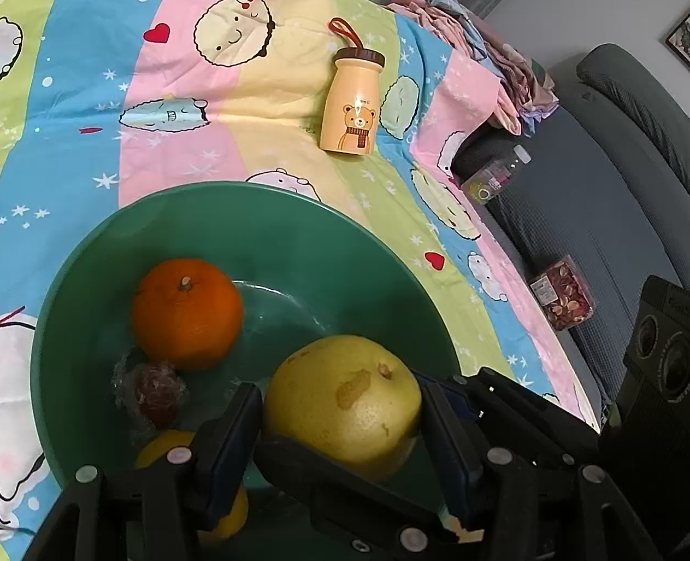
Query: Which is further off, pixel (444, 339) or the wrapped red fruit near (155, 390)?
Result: pixel (444, 339)
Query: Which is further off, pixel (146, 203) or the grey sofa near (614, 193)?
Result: the grey sofa near (614, 193)
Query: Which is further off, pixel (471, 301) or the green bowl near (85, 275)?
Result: pixel (471, 301)
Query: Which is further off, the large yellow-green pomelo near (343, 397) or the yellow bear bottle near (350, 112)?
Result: the yellow bear bottle
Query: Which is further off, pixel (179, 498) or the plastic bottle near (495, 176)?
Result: the plastic bottle near (495, 176)
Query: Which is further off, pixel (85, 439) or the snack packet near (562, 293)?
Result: the snack packet near (562, 293)
